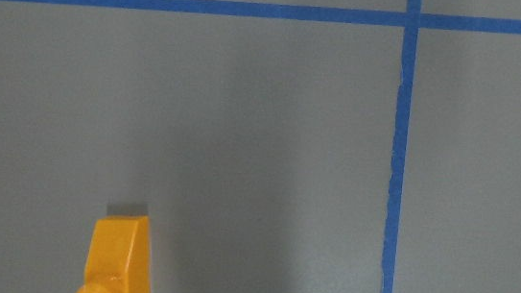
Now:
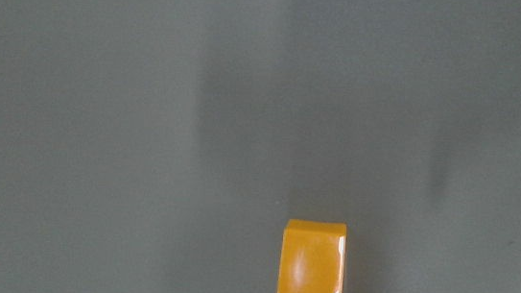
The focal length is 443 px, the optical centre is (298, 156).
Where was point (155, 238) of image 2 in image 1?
[15, 238]
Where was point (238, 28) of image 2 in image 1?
[63, 86]
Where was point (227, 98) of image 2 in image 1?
[59, 134]
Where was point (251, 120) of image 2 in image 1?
[77, 148]
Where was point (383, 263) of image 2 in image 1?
[176, 243]
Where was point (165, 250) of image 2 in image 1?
[22, 246]
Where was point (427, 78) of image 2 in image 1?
[191, 112]
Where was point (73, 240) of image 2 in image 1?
out of view
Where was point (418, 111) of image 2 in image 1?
[188, 135]
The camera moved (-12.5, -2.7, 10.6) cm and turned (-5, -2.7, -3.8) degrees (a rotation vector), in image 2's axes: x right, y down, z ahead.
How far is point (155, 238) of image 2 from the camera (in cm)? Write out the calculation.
In image 1: (15, 238)
Lens distortion: small
With the camera's turn undone = (15, 238) rotated by (5, 2.7, 3.8) degrees = (43, 179)
Parallax in x = 43 - 155 = -112 px
Pixels from centre = 43 - 298 = -255 px
Depth = (focal length * move right - pixels from centre * move ahead) / parallax = (443 * (-12.5) - (-255) * 10.6) / (-112) = (-5537.5 - (-2703)) / (-112) = -2834.5 / (-112) = 25.3 cm
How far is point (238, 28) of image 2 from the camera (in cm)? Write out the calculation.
In image 1: (63, 86)
Lens distortion: small
With the camera's turn undone = (63, 86) rotated by (5, 2.7, 3.8) degrees = (91, 33)
Parallax in x = 91 - 238 = -147 px
Pixels from centre = 91 - 298 = -207 px
Depth = (focal length * move right - pixels from centre * move ahead) / parallax = (443 * (-12.5) - (-207) * 10.6) / (-147) = (-5537.5 - (-2194.2)) / (-147) = -3343.3 / (-147) = 22.7 cm
